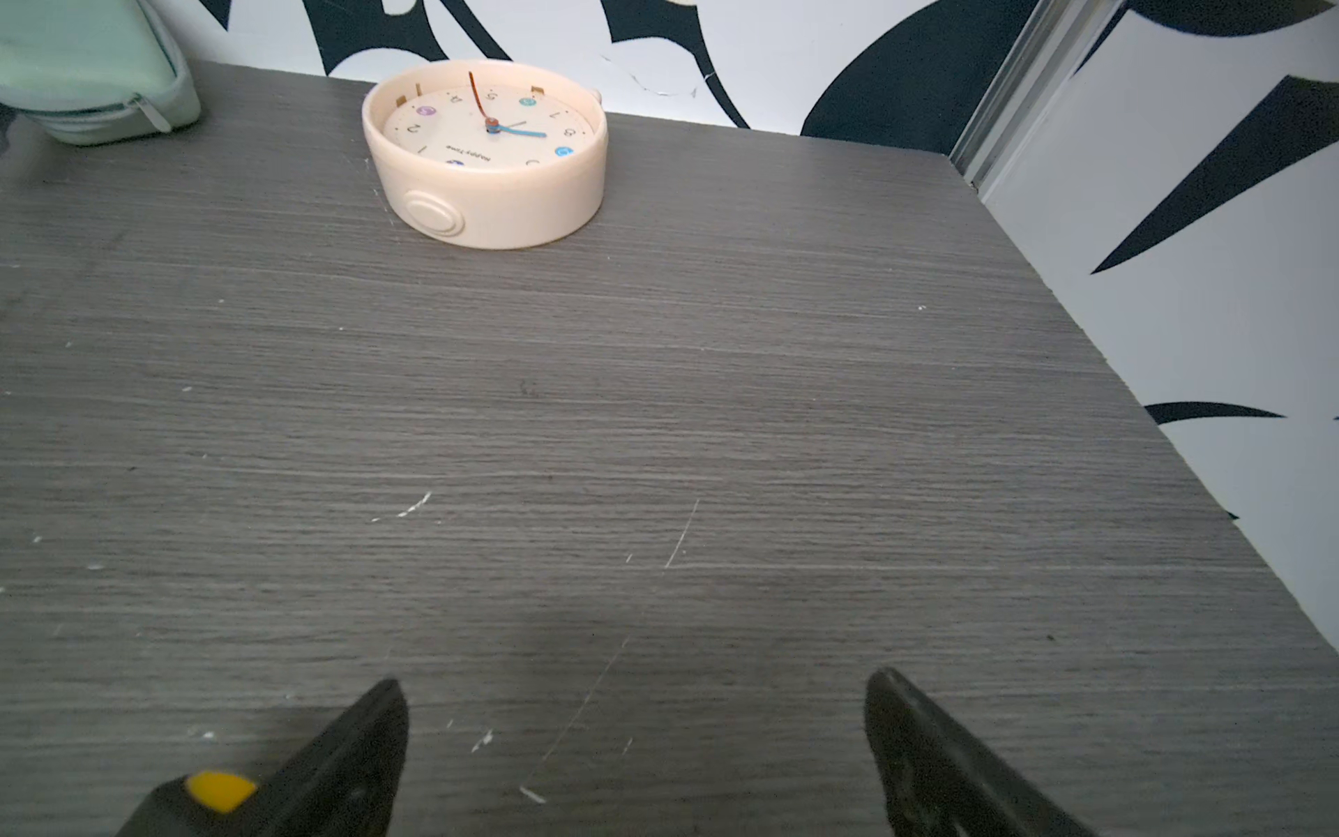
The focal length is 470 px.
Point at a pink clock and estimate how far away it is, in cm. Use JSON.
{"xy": [490, 155], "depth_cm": 23.5}
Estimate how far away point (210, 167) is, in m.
0.257
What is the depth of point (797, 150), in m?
0.363
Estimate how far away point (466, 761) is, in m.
0.121
